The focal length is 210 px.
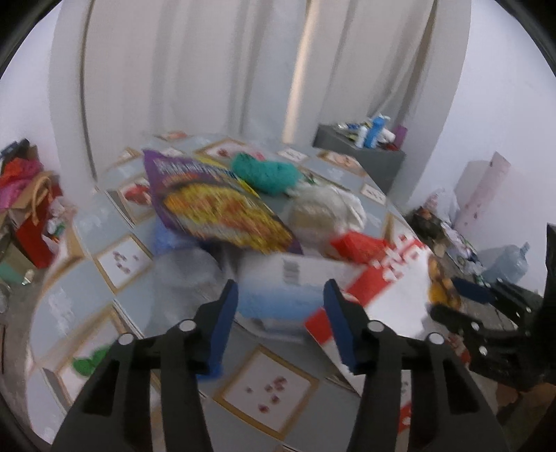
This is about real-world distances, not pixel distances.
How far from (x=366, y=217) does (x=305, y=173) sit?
6.16 inches

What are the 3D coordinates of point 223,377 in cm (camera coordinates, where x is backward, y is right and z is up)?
(-15.1, -4.8, -12.2)

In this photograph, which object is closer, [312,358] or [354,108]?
[312,358]

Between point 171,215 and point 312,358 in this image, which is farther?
point 312,358

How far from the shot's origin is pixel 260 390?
0.15 metres

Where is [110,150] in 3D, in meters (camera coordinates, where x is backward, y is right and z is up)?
(-0.863, -0.947, 0.483)

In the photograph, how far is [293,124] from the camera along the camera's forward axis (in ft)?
3.45

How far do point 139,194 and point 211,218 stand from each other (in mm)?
211

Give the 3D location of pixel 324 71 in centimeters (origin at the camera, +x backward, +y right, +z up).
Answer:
(-83.7, 23.3, 83.5)

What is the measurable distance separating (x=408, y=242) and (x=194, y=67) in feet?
3.80

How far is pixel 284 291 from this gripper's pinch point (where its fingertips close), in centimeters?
5.7

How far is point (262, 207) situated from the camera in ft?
0.85

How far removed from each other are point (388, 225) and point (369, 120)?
1.14m

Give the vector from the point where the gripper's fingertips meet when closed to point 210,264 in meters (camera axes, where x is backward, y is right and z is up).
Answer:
(-0.051, -0.060, 0.010)

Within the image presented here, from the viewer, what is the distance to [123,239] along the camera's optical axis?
0.746ft

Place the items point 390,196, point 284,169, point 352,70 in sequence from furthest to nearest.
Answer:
point 390,196
point 352,70
point 284,169

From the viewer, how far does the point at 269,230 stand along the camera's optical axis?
23.3cm

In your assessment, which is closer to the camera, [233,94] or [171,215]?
[171,215]

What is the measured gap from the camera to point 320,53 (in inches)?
29.79

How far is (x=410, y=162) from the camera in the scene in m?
1.20

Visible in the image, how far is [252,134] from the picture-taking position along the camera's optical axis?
1.08 metres

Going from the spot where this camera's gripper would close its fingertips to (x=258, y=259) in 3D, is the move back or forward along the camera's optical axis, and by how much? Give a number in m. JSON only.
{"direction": "forward", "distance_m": 0.074}

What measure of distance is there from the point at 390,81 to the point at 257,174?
1.40m

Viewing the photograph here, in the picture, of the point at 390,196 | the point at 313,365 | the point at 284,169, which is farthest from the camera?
the point at 390,196

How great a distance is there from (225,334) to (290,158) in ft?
1.49

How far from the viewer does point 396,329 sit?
0.15 metres

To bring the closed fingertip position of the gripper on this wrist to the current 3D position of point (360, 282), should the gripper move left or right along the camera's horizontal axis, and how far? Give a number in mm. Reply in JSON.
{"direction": "right", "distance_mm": 71}
